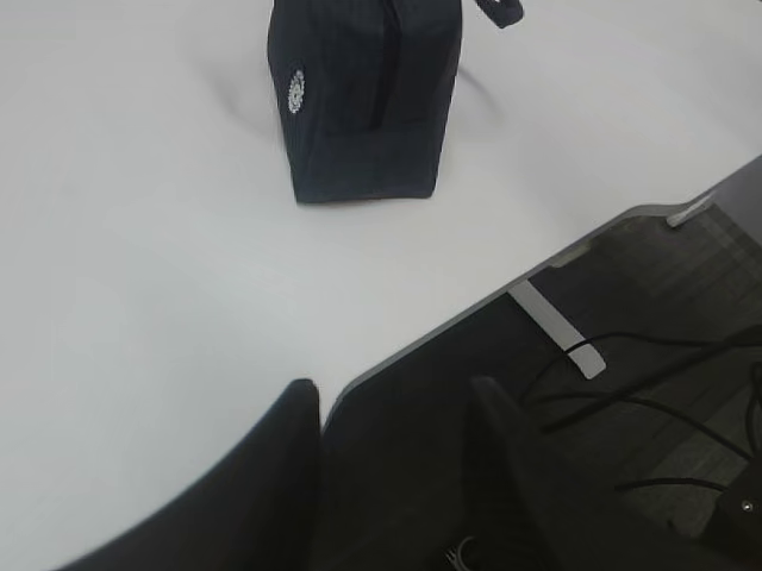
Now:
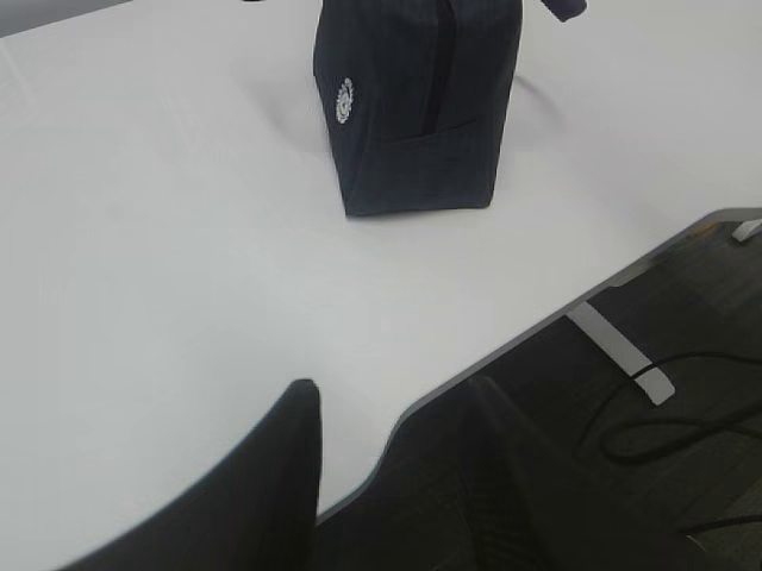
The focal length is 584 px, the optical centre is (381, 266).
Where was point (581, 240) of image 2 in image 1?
[513, 231]
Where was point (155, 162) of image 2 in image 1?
[108, 141]
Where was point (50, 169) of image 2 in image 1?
[1, 145]
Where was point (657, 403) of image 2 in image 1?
[589, 377]
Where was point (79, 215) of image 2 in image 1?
[31, 193]
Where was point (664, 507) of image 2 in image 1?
[590, 472]
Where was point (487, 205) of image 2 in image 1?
[429, 195]
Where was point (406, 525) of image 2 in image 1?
[351, 490]
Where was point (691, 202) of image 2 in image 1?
[613, 198]
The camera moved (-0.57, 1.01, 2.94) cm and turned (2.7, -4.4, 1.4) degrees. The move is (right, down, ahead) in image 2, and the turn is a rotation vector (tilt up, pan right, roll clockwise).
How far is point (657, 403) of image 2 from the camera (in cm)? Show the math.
Same point in image 1: (589, 377)
Lens distortion: small
Corrected for the turn = (589, 377) rotated by (-2.7, 4.4, -1.4) degrees = (647, 404)
Disparity in x = 647 - 657 = -10 px
Pixels from centre = 647 - 381 = 266 px
Depth = (focal length × move right - pixels from centre × move ahead) / disparity = (584 × (-0.57) - 266 × 2.94) / (-10) = (-332.88 - 782.04) / (-10) = -1114.92 / (-10) = 111.5 cm
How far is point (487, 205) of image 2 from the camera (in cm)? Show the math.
Same point in image 1: (429, 195)
Lens distortion: small
Corrected for the turn = (429, 195) rotated by (-2.7, 4.4, -1.4) degrees = (473, 221)
Disparity in y = 221 - 205 = 16 px
Pixels from centre = 221 - 266 = -45 px
Depth = (focal length × move down - pixels from centre × move ahead) / disparity = (584 × 1.01 - (-45) × 2.94) / 16 = (589.84 - (-132.3)) / 16 = 722.14 / 16 = 45.1 cm
